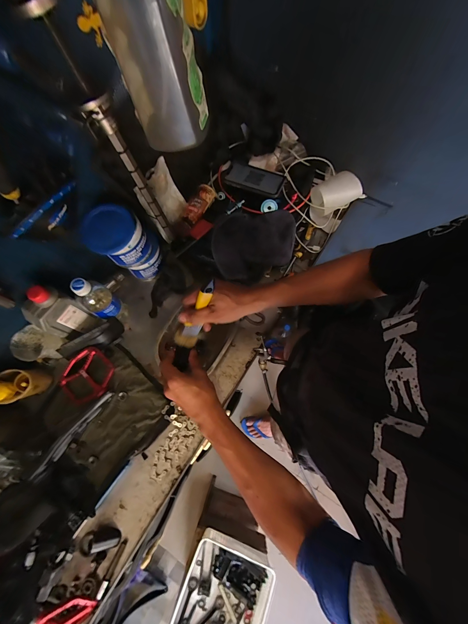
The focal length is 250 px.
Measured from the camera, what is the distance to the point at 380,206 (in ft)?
2.264

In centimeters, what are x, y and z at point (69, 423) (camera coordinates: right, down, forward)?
(-34.7, 23.6, 52.6)

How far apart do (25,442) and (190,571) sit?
0.717m

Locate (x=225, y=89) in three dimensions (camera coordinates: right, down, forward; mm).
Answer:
(-18, -472, 531)

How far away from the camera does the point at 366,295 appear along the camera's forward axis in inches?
17.14

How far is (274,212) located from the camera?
0.611 meters

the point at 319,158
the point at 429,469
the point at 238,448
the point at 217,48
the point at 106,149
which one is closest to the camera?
the point at 429,469

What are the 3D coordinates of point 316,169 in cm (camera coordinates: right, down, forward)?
(22.8, -39.3, 68.9)

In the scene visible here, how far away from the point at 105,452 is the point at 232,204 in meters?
0.637

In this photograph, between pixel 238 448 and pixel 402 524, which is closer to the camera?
pixel 402 524

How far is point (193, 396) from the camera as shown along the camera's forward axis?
16.61 inches

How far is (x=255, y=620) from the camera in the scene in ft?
2.543

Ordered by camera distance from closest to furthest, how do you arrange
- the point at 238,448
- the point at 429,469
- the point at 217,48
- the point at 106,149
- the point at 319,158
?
the point at 429,469, the point at 238,448, the point at 106,149, the point at 217,48, the point at 319,158

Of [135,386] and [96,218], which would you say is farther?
[135,386]

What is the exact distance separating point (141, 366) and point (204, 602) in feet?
2.714

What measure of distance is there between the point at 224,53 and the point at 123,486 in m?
0.946

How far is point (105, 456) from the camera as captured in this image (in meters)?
0.512

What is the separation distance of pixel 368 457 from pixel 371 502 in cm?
3.7

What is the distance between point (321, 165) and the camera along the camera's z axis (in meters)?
0.672

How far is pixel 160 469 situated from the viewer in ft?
1.683

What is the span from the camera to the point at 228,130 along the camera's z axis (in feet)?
2.201

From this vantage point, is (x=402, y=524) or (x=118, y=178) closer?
(x=402, y=524)

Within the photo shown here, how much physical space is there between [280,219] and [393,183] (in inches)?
12.06
